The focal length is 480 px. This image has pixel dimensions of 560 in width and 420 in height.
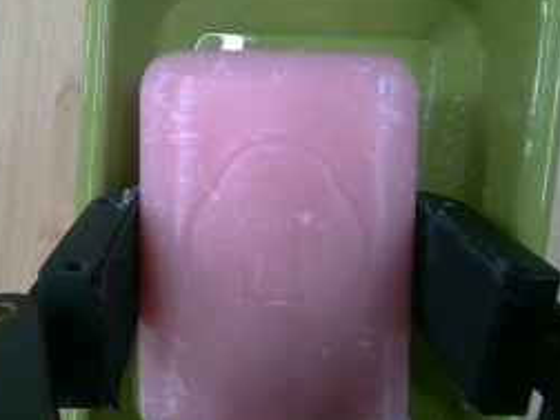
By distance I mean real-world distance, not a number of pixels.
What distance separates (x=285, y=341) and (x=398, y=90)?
0.144ft

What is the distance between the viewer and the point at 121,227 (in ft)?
0.250

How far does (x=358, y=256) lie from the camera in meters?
0.079

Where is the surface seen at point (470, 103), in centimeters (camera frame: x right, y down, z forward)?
(3.9, -2.2, 10.7)

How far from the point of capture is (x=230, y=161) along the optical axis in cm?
7.7

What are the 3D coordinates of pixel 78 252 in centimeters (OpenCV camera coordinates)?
(-3.0, 0.6, 6.8)

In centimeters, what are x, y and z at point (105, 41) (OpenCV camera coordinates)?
(-3.5, -3.4, 9.4)

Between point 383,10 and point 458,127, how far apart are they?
1.18 inches

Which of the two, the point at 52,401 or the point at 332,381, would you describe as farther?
the point at 332,381

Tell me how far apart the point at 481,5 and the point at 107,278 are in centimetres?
8.8

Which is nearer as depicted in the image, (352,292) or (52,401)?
(52,401)

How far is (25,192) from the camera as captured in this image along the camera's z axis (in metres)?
0.132

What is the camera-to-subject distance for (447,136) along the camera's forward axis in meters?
0.111

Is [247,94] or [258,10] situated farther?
[258,10]

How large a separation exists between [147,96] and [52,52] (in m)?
0.071

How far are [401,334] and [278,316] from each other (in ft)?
0.070

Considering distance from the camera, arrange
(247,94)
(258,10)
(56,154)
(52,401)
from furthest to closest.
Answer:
(56,154)
(258,10)
(247,94)
(52,401)

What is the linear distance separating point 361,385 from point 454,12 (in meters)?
0.078

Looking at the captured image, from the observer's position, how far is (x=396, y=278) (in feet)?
0.265

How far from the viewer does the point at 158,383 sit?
0.262 feet

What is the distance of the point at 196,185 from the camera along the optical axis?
7.7 cm

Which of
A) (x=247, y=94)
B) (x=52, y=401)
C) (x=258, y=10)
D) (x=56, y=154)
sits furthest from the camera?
(x=56, y=154)

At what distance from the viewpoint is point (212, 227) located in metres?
0.077
